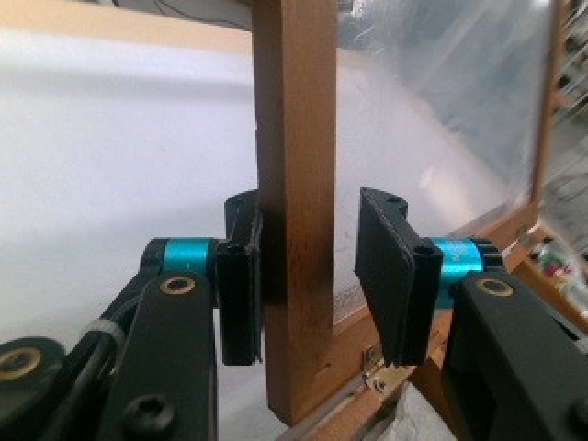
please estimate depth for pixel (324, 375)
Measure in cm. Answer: roughly 9.6 centimetres
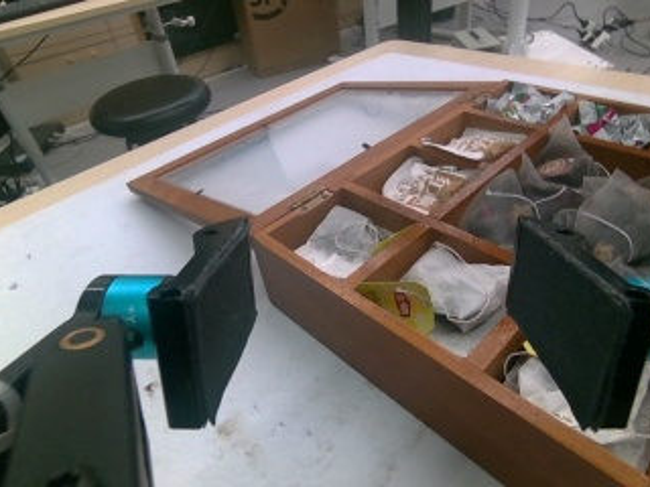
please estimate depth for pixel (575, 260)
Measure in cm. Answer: roughly 8.0 centimetres
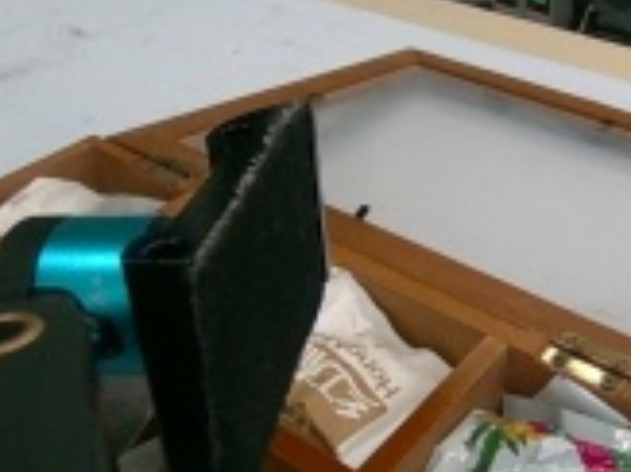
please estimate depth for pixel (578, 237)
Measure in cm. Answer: roughly 34.0 centimetres
